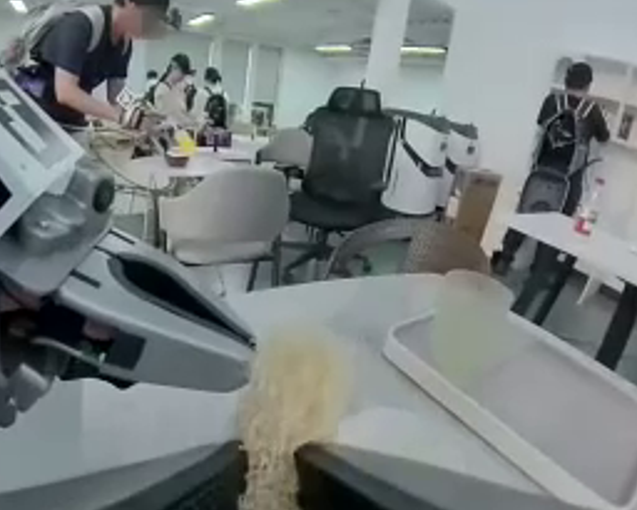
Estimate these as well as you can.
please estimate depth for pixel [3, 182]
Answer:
9.9 cm
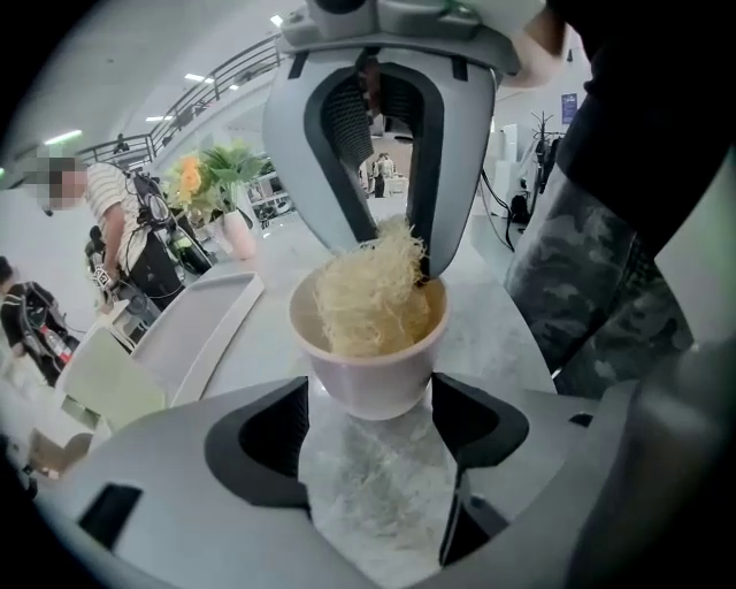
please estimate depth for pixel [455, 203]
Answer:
6.4 cm
